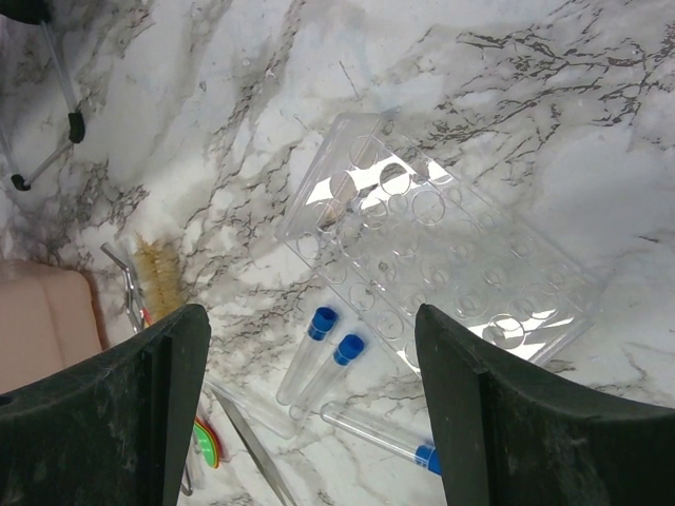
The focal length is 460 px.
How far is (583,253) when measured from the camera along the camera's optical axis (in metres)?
0.19

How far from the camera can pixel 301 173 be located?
0.872 ft

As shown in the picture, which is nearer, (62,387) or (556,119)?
(62,387)

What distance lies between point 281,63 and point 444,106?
100mm

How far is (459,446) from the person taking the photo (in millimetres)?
99

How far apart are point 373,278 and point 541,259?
8.7 cm

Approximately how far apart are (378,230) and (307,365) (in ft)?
0.34

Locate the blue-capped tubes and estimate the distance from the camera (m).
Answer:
[347,350], 0.264 m

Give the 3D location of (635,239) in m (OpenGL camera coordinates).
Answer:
(0.118, 0.005, -0.182)

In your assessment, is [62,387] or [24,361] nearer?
[62,387]

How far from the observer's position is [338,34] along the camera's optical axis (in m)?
0.23

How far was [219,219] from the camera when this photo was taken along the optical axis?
0.31 m

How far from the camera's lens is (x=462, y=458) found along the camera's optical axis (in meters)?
0.10

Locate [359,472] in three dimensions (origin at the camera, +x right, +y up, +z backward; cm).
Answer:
(1.4, -14.3, -29.7)

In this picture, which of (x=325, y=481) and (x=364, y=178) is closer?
(x=364, y=178)

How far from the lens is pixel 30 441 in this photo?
0.06 metres

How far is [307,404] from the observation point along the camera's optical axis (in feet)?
0.98

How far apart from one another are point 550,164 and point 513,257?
0.04m
